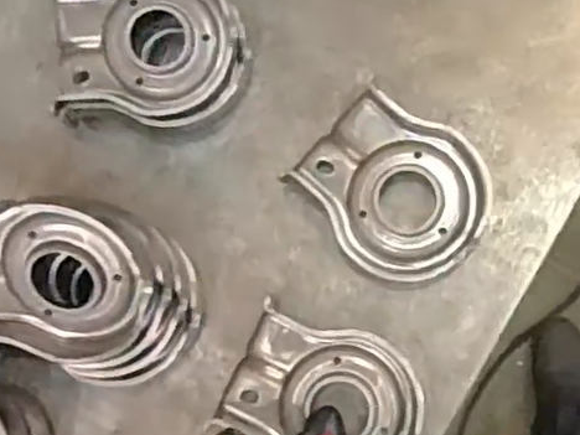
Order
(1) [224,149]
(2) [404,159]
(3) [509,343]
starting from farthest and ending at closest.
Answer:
(3) [509,343], (1) [224,149], (2) [404,159]

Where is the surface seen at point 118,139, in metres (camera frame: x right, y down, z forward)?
(-0.118, -0.054, 0.545)

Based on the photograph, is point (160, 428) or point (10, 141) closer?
point (160, 428)

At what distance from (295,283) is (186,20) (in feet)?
0.63

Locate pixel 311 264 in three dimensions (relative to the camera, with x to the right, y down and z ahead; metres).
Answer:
(0.015, 0.032, 0.497)

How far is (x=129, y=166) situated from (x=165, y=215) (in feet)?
0.14

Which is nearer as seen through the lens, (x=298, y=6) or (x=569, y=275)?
(x=298, y=6)

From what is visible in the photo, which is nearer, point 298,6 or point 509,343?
point 298,6

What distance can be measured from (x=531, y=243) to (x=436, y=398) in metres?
0.12

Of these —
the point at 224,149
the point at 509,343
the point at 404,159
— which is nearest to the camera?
the point at 404,159

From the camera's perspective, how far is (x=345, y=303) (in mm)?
489

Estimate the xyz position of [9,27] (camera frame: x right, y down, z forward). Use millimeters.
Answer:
(-201, -137, 581)

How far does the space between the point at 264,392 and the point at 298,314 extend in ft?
0.18

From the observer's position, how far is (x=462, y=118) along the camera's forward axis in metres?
0.49

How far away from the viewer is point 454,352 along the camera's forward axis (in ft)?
1.53

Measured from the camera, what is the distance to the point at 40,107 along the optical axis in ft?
1.85

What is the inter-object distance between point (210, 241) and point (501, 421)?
0.80 m

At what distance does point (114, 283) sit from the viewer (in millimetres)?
462

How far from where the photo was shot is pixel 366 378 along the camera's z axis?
0.46m

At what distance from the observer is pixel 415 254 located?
470 mm

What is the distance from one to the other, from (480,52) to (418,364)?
0.21m

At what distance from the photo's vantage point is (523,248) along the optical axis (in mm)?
465

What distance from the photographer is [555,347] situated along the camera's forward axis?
111.5cm
